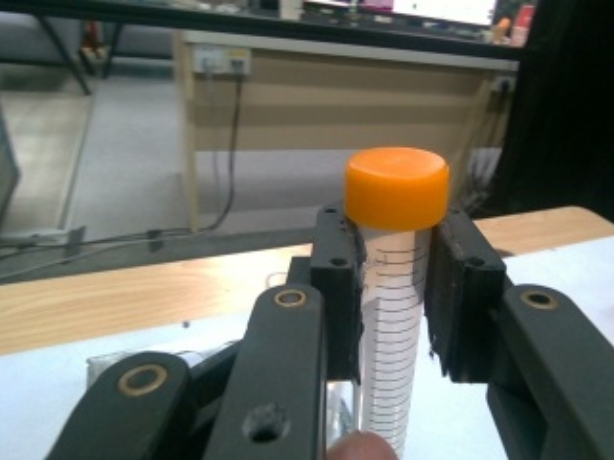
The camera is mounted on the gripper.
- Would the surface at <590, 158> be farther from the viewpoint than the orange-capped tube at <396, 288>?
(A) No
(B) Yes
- B
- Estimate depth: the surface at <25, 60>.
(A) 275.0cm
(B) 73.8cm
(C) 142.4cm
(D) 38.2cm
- A
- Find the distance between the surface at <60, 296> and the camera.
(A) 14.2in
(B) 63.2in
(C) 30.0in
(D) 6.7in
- A
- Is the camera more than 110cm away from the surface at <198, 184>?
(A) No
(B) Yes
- B
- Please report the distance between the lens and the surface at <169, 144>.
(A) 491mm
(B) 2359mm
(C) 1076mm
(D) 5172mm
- B
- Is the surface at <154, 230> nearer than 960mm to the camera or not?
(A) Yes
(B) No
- B
